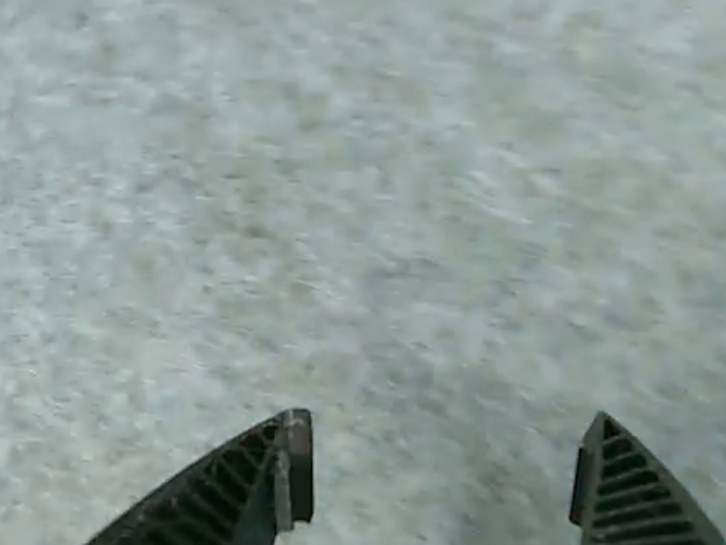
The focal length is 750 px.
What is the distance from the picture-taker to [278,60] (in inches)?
6.33

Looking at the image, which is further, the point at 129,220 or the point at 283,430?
the point at 129,220

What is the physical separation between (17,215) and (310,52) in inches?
2.91

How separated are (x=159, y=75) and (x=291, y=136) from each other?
3.2 centimetres

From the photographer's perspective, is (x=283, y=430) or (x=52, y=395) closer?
(x=283, y=430)

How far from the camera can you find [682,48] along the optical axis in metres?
0.16

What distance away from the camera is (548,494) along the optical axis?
164 millimetres

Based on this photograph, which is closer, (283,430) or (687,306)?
(283,430)

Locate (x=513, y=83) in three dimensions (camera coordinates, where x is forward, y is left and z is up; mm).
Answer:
(159, -31, 39)

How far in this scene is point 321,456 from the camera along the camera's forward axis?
0.544 feet

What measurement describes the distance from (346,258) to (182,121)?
0.05m

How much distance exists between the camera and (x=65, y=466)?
6.65 inches

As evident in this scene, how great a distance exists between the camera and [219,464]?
4.28 inches

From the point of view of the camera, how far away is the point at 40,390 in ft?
0.55

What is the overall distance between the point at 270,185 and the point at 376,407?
5.3 cm

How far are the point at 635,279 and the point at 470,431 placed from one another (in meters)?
0.05

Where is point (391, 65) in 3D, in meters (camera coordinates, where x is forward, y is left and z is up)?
(0.160, -0.006, 0.044)

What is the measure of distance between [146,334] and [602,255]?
0.10m

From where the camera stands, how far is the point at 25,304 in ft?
0.55

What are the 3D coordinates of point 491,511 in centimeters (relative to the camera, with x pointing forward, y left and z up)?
(16.5, -2.8, -5.2)

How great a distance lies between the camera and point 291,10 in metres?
0.16
